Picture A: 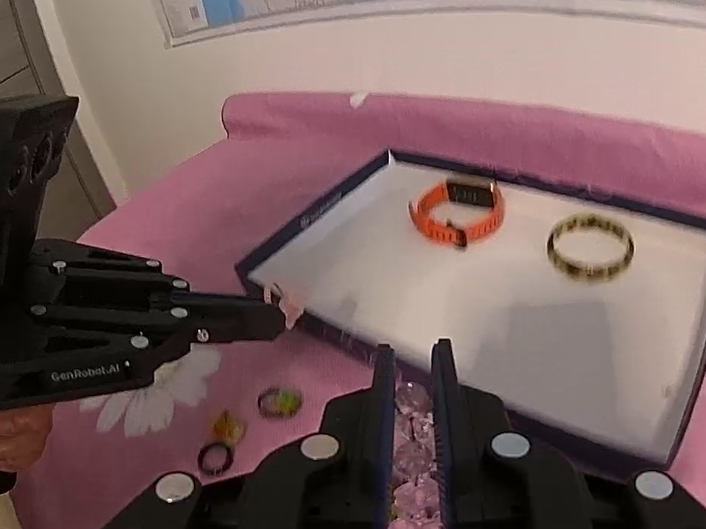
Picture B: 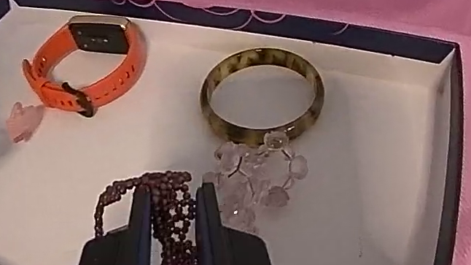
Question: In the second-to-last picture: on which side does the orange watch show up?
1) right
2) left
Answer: 1

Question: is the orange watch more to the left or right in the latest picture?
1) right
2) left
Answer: 2

